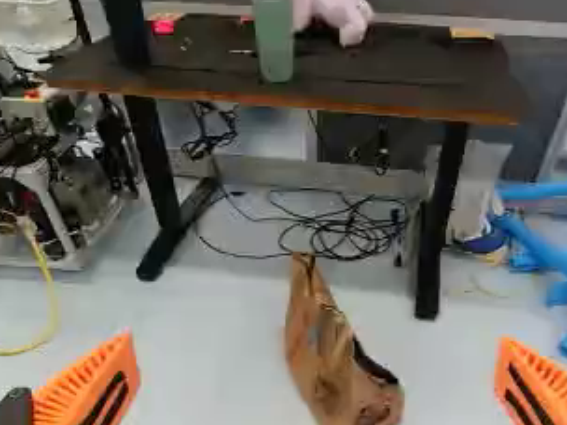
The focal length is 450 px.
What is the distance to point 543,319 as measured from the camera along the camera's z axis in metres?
1.235

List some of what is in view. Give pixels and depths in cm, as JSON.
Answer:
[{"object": "counter", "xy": [409, 68], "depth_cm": 107.5}]

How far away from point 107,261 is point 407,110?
111.4 cm

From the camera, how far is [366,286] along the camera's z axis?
54.56 inches

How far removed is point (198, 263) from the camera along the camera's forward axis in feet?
4.958

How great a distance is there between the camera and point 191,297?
1.384m

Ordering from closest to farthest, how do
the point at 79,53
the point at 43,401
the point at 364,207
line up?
the point at 43,401 → the point at 79,53 → the point at 364,207

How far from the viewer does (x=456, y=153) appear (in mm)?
1154

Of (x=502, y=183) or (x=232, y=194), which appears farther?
(x=232, y=194)

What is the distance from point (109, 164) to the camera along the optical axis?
1.630 m

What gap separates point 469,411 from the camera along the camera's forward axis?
3.349ft

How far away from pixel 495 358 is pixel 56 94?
1426mm

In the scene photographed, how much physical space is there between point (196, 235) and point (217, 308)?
0.377 meters

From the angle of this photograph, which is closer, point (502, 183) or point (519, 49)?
point (519, 49)

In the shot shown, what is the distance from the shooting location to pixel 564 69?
1.364 meters

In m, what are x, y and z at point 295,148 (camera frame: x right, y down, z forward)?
(0.052, -0.248, 1.794)

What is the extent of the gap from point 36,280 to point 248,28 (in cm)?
102.7

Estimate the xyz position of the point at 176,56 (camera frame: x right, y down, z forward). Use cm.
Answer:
(-26.0, -37.8, 116.0)
